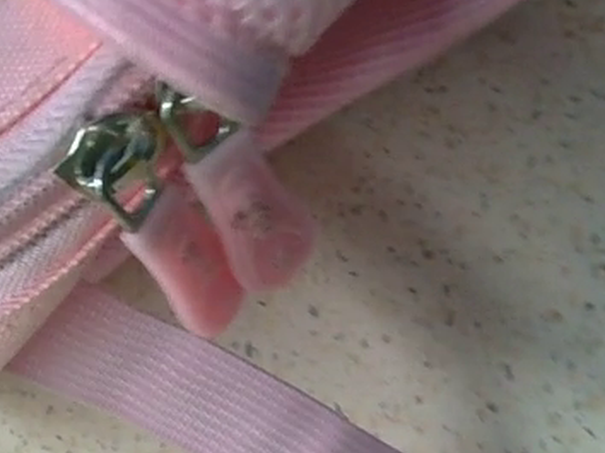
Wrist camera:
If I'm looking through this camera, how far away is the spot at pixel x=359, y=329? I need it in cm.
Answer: About 20.5 cm.
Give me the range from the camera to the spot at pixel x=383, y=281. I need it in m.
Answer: About 0.206 m.
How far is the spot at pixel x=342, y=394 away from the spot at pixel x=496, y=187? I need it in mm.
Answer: About 76 mm.
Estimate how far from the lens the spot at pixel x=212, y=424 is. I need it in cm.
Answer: About 14.0 cm.
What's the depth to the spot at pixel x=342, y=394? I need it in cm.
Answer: About 20.1 cm.
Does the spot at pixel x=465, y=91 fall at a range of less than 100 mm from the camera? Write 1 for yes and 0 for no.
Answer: 0
